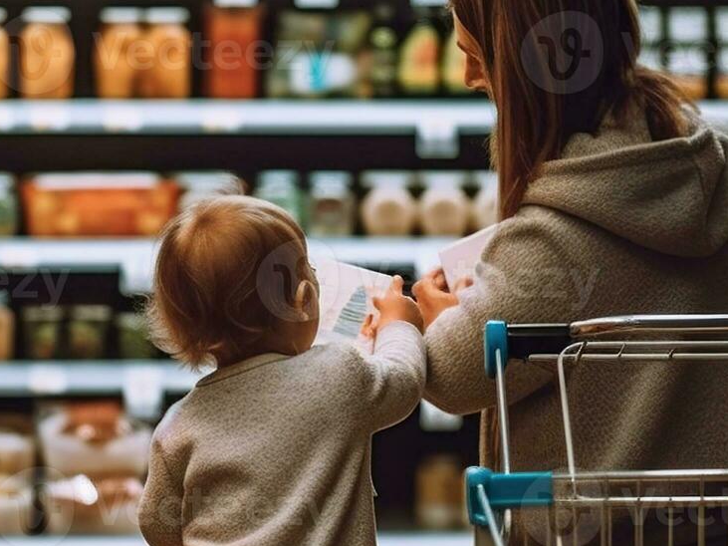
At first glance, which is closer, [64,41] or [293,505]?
[293,505]

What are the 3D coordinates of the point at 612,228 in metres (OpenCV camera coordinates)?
(0.28, -0.05, 2.23)

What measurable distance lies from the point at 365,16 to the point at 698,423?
7.59 ft

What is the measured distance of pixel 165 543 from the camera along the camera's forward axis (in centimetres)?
232

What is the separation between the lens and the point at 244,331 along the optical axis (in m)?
2.27

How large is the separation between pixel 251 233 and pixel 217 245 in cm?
4

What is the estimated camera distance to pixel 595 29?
2.23 m

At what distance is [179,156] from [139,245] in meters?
0.50

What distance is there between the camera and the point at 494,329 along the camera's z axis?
206cm

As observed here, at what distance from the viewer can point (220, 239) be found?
2220mm

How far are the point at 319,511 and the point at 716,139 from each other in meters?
0.63

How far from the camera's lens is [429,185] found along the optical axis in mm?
4414

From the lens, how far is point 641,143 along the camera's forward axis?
7.37 feet

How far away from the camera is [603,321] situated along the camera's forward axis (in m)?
2.01

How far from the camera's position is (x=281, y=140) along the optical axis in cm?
470

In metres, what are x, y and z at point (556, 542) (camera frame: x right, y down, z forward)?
(0.20, 0.28, 2.05)

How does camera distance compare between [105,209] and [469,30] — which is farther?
[105,209]

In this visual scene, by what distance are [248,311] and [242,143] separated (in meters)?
2.48

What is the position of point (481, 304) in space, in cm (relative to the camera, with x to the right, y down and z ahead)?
(14, 4, 226)

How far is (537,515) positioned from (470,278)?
0.33 m

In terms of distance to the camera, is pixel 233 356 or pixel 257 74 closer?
pixel 233 356
